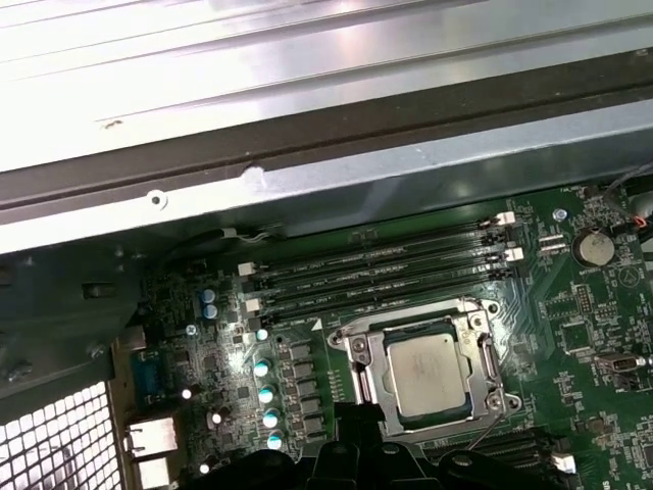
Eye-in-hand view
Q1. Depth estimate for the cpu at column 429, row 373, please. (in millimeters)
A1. 227

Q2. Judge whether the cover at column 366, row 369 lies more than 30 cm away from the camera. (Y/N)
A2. N

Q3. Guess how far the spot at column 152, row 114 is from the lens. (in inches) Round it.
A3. 11

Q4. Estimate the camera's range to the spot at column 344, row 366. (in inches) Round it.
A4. 9

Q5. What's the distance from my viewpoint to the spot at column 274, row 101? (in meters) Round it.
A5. 0.28

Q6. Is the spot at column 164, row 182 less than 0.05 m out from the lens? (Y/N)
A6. N

